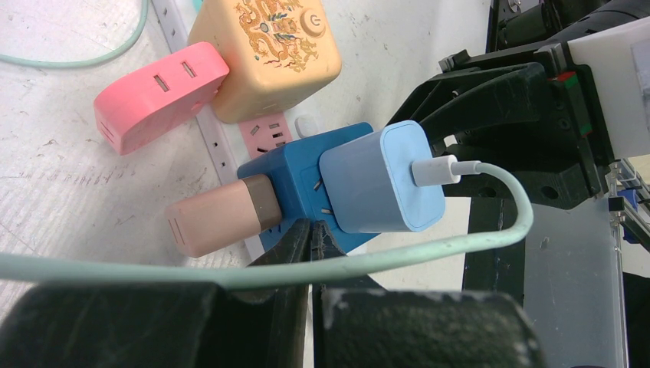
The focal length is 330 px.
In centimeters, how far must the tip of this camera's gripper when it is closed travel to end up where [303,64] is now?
7.7

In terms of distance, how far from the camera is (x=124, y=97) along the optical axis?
0.121 metres

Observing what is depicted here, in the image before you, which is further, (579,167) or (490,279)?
(490,279)

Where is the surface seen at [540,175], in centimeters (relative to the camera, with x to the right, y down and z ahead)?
(10.5, -0.6, 15.9)

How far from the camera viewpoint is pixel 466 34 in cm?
44.3

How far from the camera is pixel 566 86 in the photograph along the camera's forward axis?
13.7 cm

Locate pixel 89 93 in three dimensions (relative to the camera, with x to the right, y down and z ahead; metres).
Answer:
(-0.130, -0.053, 0.182)

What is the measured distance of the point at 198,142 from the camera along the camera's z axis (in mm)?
214

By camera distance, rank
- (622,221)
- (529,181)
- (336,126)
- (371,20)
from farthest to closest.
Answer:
(622,221) > (371,20) > (336,126) > (529,181)

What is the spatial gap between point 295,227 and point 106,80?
0.149 m

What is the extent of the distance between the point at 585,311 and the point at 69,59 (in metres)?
0.754

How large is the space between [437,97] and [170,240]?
18.3 cm

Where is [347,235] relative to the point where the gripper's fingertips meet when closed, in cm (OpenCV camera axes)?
(1.7, 0.6, 0.9)

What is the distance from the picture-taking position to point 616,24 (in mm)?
164

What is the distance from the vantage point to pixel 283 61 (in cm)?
15.4

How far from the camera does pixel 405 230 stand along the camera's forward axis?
0.126 metres

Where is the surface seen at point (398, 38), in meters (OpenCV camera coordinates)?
(0.080, -0.160, 0.353)

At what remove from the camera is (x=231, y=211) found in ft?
0.463

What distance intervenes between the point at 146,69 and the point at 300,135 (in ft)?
0.363

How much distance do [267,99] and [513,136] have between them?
13.1 centimetres

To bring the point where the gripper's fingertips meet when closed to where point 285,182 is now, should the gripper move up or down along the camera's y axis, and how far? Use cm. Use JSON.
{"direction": "up", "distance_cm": 1.9}

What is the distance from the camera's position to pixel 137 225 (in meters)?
0.187

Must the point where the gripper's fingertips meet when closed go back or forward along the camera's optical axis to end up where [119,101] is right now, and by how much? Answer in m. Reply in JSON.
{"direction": "back", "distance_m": 0.029}

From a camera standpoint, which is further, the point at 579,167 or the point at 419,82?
the point at 419,82

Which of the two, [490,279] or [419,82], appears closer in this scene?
[419,82]

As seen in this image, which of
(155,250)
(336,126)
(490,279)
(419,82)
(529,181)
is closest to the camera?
(529,181)

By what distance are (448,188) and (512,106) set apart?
0.213 feet
